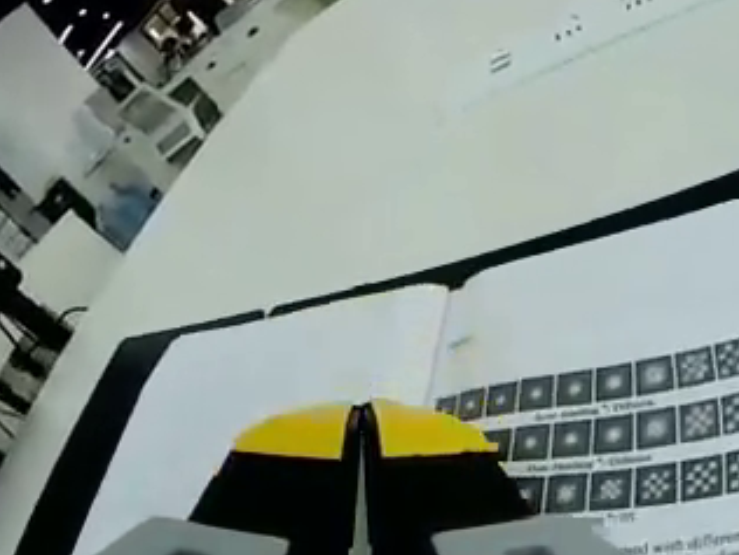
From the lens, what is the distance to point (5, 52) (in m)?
3.20

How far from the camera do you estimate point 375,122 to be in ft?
1.01

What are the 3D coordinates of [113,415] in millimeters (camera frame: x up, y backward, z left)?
(-94, -276, 159)

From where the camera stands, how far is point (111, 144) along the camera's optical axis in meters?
3.26

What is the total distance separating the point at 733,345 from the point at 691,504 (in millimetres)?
35

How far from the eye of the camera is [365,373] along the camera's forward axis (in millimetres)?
156

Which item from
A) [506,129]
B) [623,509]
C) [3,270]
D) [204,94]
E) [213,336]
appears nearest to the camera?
[623,509]

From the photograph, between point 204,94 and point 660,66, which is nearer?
point 660,66

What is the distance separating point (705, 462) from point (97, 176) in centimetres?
442.1

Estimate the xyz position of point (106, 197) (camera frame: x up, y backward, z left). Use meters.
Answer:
(0.597, -3.675, 2.196)

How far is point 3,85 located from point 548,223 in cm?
468.7

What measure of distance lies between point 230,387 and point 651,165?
7.30 inches

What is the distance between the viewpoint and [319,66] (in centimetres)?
52.7

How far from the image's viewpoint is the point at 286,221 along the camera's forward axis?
0.29m

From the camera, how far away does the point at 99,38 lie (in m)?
4.47

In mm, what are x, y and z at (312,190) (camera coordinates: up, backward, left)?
(53, -299, 35)

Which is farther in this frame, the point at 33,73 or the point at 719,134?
the point at 33,73

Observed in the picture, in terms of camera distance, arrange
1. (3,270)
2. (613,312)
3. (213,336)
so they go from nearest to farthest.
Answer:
(613,312) → (213,336) → (3,270)

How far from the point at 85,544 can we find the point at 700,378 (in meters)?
0.27

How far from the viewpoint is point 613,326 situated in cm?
10.7

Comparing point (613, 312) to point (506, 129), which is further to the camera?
point (506, 129)

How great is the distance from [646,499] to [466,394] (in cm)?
5.6

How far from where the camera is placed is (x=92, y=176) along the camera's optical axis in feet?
12.12
